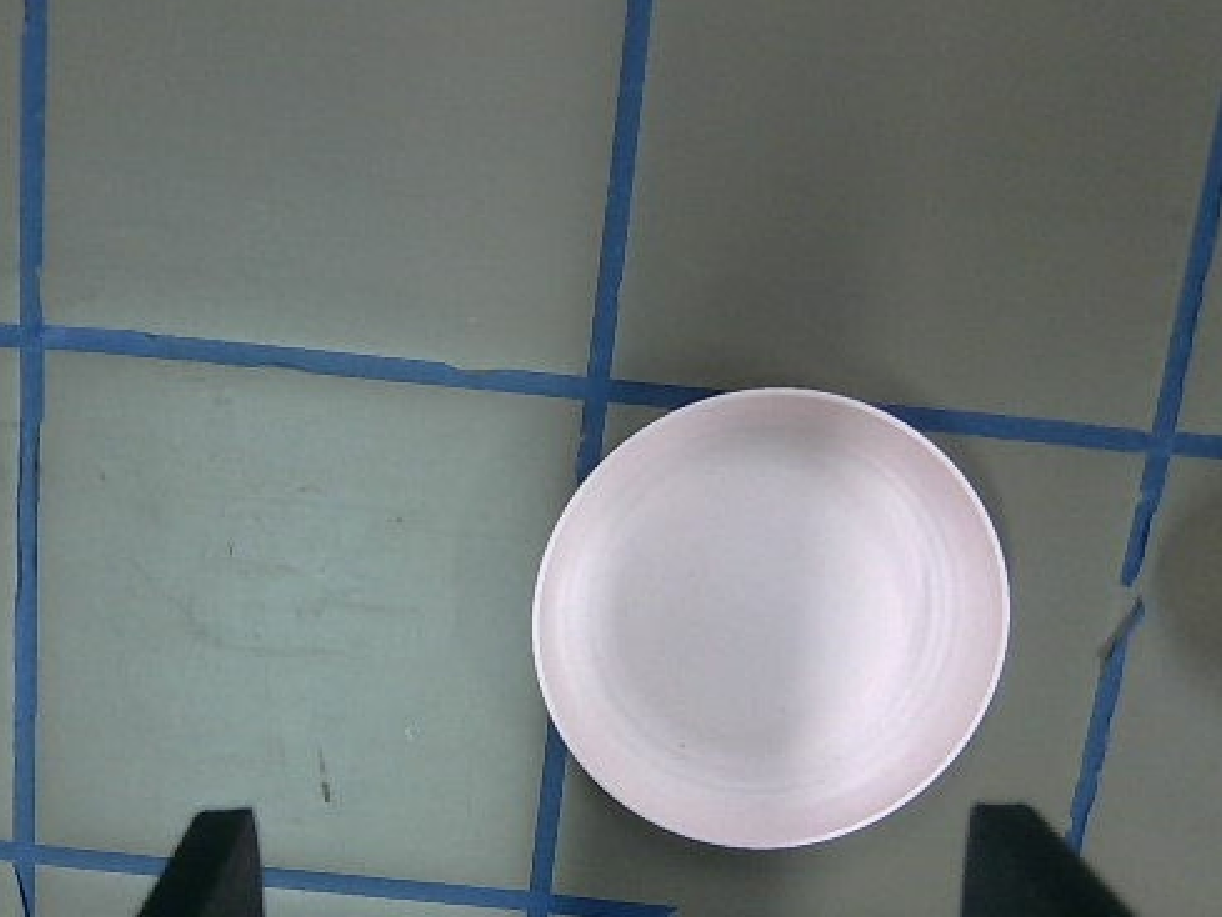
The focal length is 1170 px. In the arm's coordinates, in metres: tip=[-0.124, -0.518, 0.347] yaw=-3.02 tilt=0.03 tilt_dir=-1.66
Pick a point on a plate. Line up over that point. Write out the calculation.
Plate: pixel (773, 593)
Where the gripper would land: (567, 508)
Error right in the picture ≈ 0.089 m
Error up in the picture ≈ -0.042 m
Picture right, in the arm's axes = (cos(yaw), sin(yaw)) = (cos(-3.02), sin(-3.02)) = (-0.993, -0.121)
Picture up, in the arm's axes = (-sin(yaw), cos(yaw)) = (0.121, -0.993)
Move = error right × picture right + error up × picture up = 0.089 × (-0.993, -0.121) + (-0.042) × (0.121, -0.993) = (-0.093, 0.031) m
Goal = tip + move = (-0.124, -0.518) + (-0.093, 0.031) = (-0.217, -0.487) m
Length of the move = √((-0.093)² + 0.031²) = 0.098 m
Lined up before the move (within 0.02 m)? 0.098 ≥ 0.02, so no
